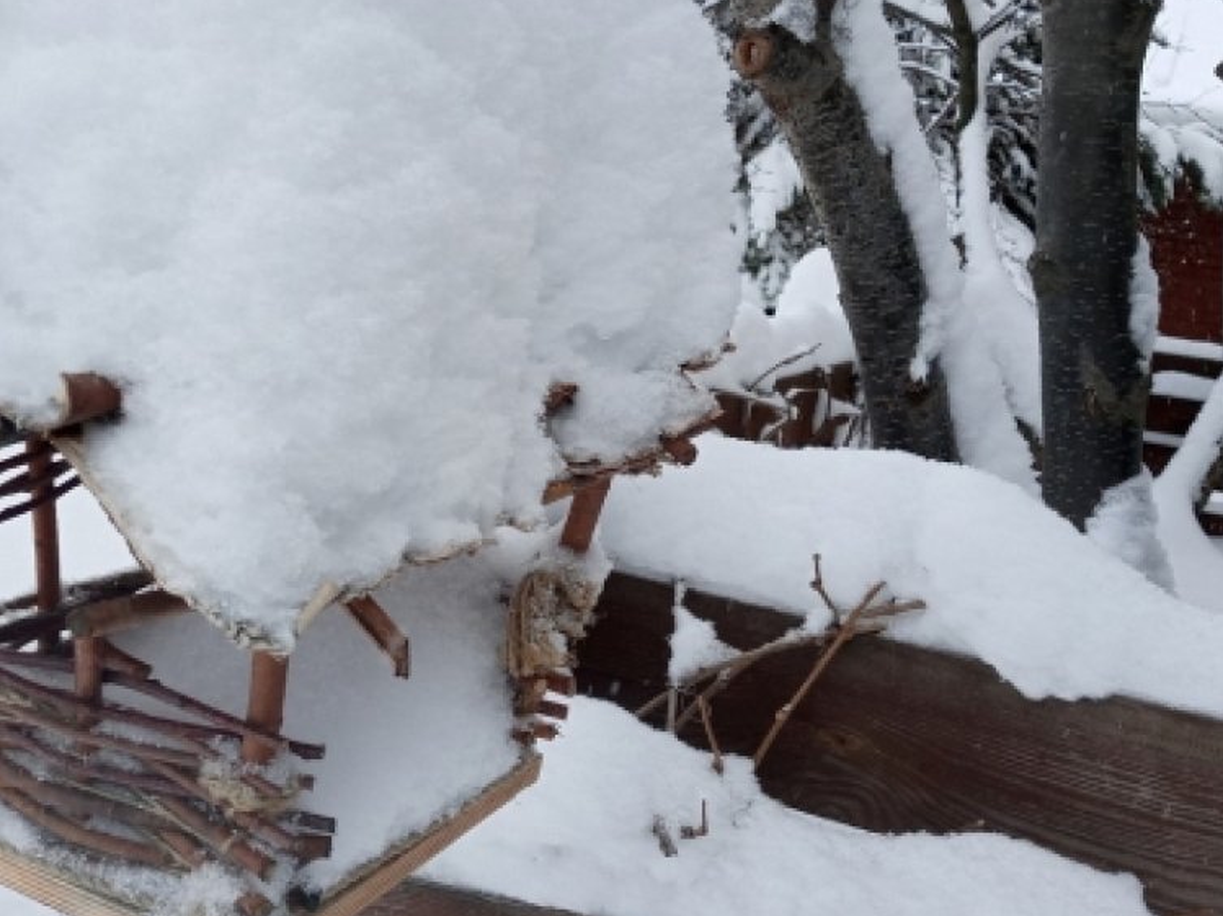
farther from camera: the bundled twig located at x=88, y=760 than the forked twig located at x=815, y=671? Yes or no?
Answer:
no
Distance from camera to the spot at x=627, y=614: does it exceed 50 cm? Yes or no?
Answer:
yes
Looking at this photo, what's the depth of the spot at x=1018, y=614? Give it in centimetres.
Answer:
approx. 97.6 cm
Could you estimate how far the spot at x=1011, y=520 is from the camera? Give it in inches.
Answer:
approx. 40.4 in
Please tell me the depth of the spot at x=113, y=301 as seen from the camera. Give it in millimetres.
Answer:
approx. 635 mm
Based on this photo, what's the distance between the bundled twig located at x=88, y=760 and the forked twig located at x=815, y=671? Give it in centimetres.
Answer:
approx. 44.6 cm
